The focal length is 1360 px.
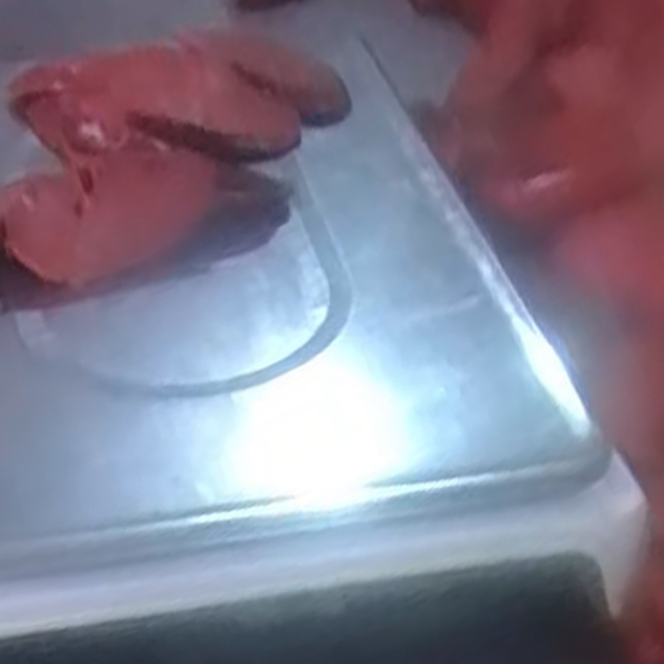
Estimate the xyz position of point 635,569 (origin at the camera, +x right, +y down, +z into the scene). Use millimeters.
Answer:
(96, 75, 433)

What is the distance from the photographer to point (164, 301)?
47.1cm

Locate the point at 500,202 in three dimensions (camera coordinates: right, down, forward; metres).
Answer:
(0.064, -0.049, 0.534)

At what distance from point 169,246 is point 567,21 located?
0.314 m

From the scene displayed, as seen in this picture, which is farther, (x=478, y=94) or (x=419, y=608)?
(x=478, y=94)

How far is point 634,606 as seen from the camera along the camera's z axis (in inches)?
17.35

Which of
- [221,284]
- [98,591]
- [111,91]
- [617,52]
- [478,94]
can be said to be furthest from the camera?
[478,94]

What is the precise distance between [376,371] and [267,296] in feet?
0.174

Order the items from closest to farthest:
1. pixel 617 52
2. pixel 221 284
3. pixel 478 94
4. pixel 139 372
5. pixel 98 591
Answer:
pixel 98 591, pixel 139 372, pixel 221 284, pixel 617 52, pixel 478 94

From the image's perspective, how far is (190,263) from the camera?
493 millimetres

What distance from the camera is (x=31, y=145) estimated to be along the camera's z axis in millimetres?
558

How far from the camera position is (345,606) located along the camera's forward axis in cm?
43.1

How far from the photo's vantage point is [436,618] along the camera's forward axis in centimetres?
43.6

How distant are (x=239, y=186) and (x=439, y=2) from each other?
481 millimetres

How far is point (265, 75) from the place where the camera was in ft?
1.951

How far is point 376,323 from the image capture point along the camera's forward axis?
463 mm

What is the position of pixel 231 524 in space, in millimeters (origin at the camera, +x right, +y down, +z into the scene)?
(-30, 57, 395)

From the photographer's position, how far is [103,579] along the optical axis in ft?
1.267

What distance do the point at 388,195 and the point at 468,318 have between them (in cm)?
8.1

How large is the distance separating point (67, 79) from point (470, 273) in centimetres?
19.4

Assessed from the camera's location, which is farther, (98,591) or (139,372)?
(139,372)

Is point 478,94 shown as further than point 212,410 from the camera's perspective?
Yes

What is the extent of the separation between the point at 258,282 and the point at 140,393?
0.076 meters
